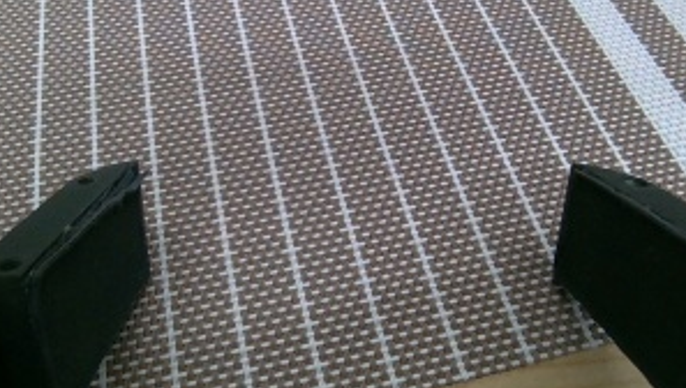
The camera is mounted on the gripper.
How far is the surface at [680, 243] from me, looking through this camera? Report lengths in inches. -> 2.7 in
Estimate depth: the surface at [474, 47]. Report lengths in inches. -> 5.1 in
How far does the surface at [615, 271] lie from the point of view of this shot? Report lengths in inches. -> 3.1 in
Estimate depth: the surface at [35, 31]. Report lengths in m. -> 0.123 m
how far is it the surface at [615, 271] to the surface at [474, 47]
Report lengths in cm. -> 7.0 cm
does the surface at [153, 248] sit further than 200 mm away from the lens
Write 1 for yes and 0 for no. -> 0
